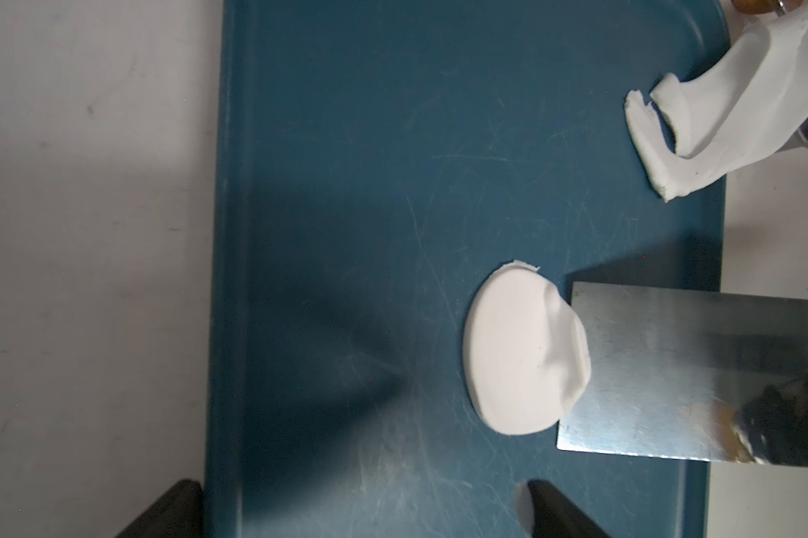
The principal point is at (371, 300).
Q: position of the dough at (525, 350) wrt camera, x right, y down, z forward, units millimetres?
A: (66, 21, 143)
